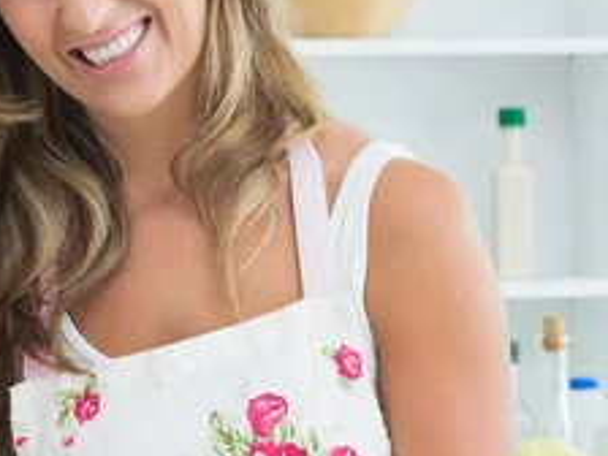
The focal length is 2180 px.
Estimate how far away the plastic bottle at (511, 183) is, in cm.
322.9
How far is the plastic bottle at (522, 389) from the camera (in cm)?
314.6
